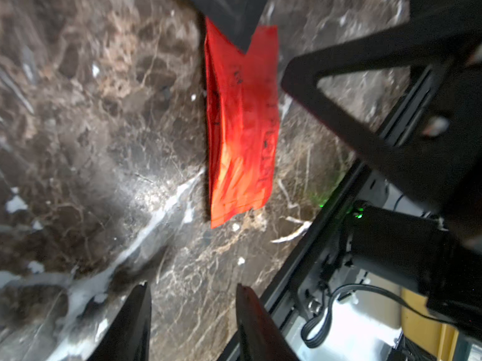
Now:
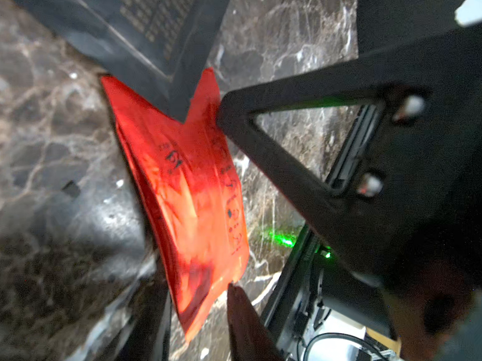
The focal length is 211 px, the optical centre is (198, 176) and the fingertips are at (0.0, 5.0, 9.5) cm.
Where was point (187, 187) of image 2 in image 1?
[241, 103]
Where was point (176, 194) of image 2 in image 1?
[233, 103]
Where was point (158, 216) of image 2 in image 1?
[216, 121]
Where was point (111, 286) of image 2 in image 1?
[182, 172]
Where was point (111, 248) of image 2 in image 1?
[184, 144]
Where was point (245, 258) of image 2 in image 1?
[268, 193]
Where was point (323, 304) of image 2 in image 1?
[352, 262]
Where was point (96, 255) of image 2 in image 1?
[175, 145]
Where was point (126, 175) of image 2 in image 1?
[198, 92]
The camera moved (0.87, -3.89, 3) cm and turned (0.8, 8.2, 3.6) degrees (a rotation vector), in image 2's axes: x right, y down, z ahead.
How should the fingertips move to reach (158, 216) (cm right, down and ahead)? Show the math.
Same point in image 1: (216, 121)
Lens distortion: small, but non-square pixels can throw off triangulation
Depth: about 8.3 cm
Right of the camera = (x - centre x) * depth / focal length = (158 - 198) * 8.3 / 211 = -1.6 cm
Down from the camera = (y - centre y) * depth / focal length = (216 - 176) * 8.3 / 211 = 1.6 cm
Offset = (right, down, depth) - fingertips = (-1.6, 1.6, 8.3) - (0.0, 5.0, 9.5) = (-1.6, -3.4, -1.2) cm
Between the fingers? no
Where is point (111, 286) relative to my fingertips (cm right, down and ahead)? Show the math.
Same point in image 1: (182, 172)
Lens distortion: small
Without the rotation = (182, 172) rotated by (-0.8, -8.2, -3.6) degrees = (151, 177)
Shift in y = 177 - 286 = -109 px
Pixels from centre = 177 - 176 = 1 px
Depth = (focal length * move down - pixels from centre * move ahead) / shift = (211 * (-3.89) - 1 * 3) / (-109) = (-820.79 - 3) / (-109) = -823.79 / (-109) = 7.6 cm
Right of the camera: about -3.1 cm
Down from the camera: about 3.7 cm
Offset = (right, down, depth) - fingertips = (-3.1, 3.7, 7.6) - (0.0, 5.0, 9.5) = (-3.1, -1.3, -1.9) cm
Between the fingers? no
